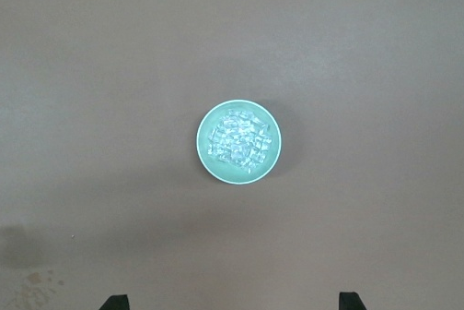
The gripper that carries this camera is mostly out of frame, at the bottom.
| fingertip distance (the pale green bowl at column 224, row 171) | 43.6 cm. |
